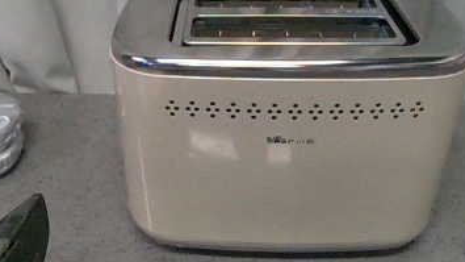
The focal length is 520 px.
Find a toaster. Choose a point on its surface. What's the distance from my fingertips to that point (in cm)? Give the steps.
Where the fingertips would meet: pixel (252, 208), depth ≈ 10.0 cm
Toaster: pixel (290, 109), depth ≈ 33.7 cm
Ahead = object depth − fingertip depth = 33.7 − 10.0 = 23.7 cm
Right of the fingertips ≈ 4.3 cm
Down from the fingertips ≈ -1.0 cm
Distance = √(ahead² + right² + down²) = √(23.7² + 4.3² + (-1.0)²) = 24.1 cm
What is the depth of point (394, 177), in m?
0.37
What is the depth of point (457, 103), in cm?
34.6
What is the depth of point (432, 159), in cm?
36.6
